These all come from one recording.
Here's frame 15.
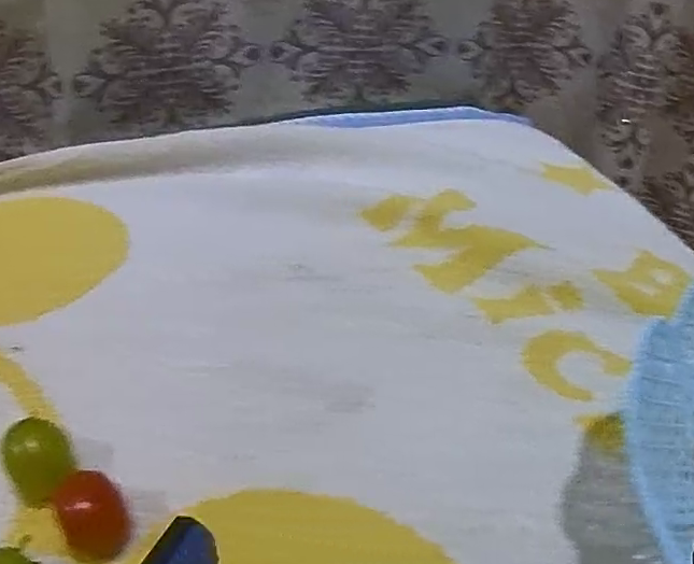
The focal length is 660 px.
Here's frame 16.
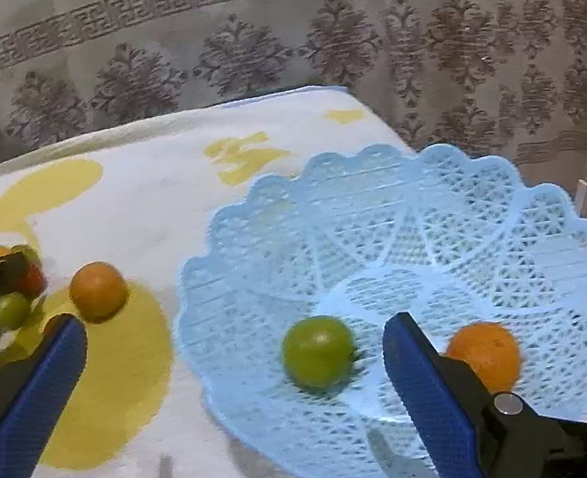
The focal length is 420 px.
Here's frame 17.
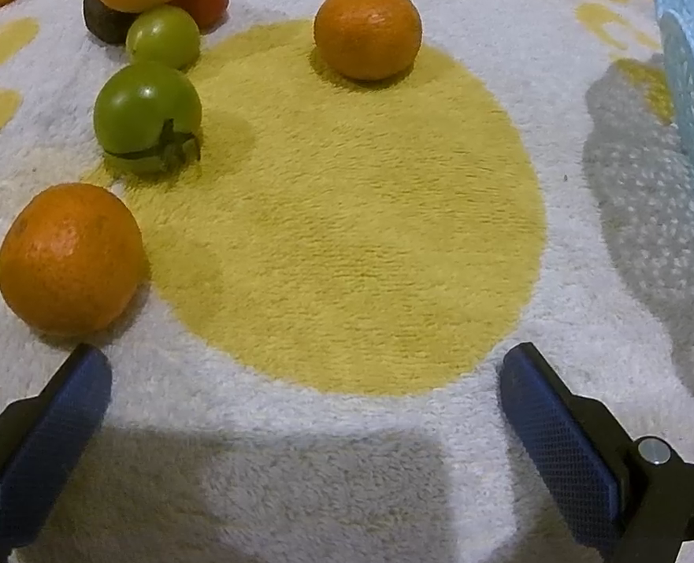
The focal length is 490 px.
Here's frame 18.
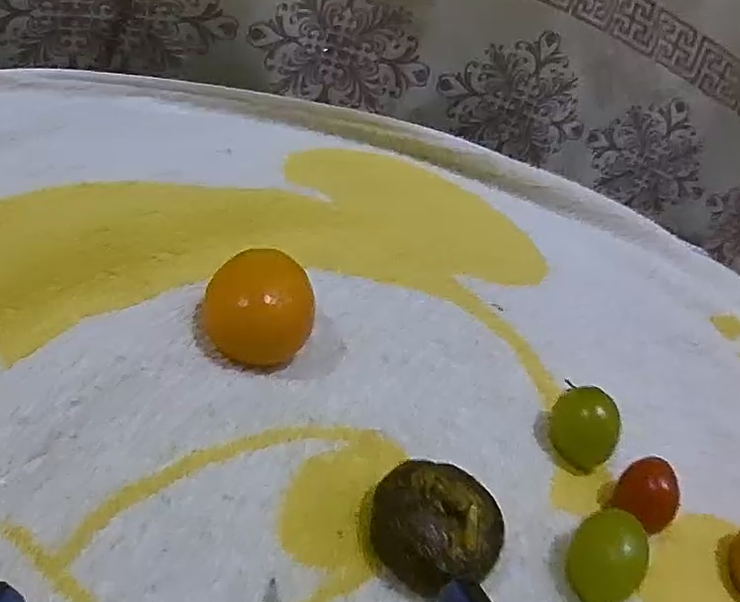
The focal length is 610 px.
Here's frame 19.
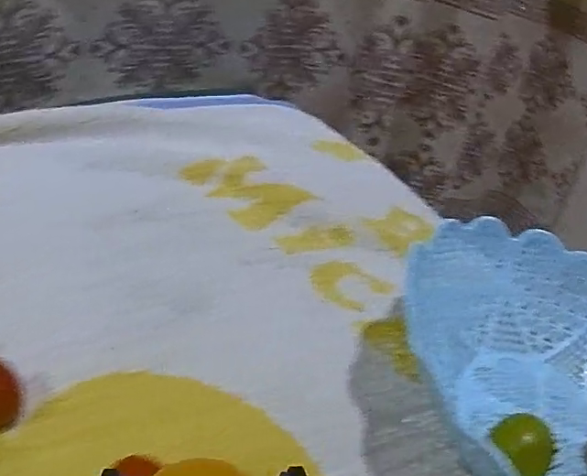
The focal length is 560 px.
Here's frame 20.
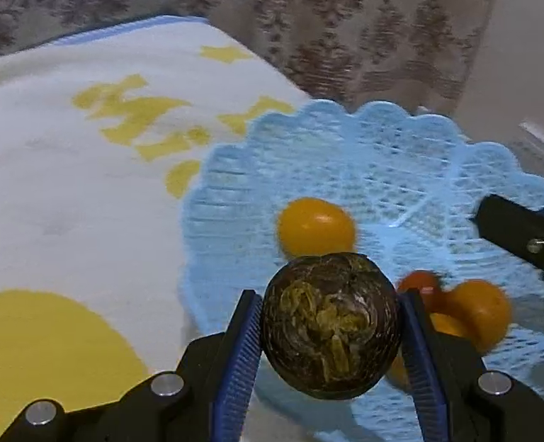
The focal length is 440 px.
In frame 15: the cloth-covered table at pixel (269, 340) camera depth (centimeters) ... 29
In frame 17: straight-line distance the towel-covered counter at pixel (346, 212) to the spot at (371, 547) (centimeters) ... 9
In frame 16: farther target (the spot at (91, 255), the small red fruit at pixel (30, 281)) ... spot at (91, 255)
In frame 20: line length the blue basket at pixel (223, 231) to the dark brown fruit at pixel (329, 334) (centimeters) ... 12
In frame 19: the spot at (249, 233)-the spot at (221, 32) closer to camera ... spot at (249, 233)
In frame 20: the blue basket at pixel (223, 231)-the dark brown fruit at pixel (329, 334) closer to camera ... dark brown fruit
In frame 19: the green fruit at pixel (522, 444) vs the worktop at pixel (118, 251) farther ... worktop
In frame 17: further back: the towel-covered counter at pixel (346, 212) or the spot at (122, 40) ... spot at (122, 40)
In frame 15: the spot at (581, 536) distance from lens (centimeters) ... 21
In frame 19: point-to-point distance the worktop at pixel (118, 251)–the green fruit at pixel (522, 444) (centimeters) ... 24
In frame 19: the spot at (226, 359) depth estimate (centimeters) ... 27
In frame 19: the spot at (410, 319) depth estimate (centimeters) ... 23
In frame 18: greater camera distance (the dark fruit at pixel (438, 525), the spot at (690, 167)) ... spot at (690, 167)
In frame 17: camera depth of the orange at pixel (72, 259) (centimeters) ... 10
